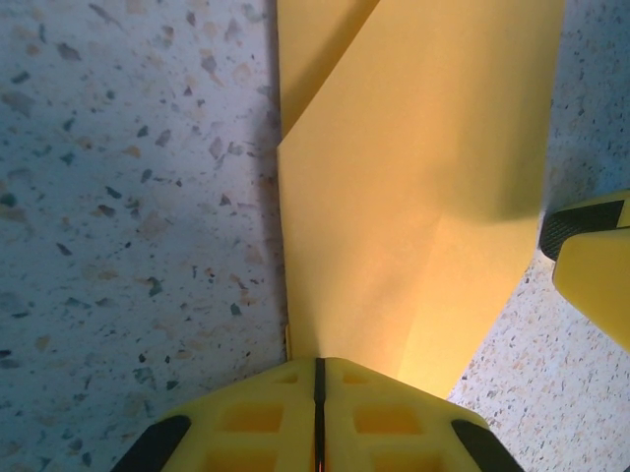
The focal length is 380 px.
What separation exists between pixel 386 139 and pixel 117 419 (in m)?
0.079

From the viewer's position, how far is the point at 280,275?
0.272 ft

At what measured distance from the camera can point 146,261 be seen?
2.68 inches

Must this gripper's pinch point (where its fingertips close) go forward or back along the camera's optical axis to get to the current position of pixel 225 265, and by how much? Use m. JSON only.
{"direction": "back", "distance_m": 0.017}

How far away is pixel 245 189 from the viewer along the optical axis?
0.074 metres

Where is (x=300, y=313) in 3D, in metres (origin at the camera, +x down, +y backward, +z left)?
(0.017, -0.086, 0.003)

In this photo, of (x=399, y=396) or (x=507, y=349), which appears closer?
(x=399, y=396)

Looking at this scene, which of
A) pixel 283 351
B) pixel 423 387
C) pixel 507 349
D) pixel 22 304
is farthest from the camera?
pixel 507 349

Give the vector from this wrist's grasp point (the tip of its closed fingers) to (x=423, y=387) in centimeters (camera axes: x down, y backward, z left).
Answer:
(1.3, -2.4, -3.2)

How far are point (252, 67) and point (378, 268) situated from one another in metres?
0.053

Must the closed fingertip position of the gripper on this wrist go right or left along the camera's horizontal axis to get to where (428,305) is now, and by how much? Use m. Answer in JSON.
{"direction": "right", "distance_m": 0.031}

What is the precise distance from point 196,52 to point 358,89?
3.3 cm

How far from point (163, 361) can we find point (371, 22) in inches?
3.13

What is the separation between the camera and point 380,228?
9.1 centimetres

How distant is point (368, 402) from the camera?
0.068m

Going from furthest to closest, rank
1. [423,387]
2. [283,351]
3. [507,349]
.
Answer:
1. [507,349]
2. [423,387]
3. [283,351]

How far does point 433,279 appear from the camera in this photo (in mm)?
106

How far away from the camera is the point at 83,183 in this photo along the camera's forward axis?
2.38 inches

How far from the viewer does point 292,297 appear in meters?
0.084

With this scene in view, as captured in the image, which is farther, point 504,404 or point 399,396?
point 504,404

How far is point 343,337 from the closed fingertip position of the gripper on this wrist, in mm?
11

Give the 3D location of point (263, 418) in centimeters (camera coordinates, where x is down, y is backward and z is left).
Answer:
(3.4, -7.0, 0.9)

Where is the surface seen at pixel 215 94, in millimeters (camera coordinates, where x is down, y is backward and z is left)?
(-25, -67, 18)

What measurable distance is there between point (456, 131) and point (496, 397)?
4.13 inches

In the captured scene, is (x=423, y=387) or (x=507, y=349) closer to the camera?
(x=423, y=387)

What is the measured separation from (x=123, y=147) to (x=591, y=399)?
237mm

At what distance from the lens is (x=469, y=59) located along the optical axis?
94 millimetres
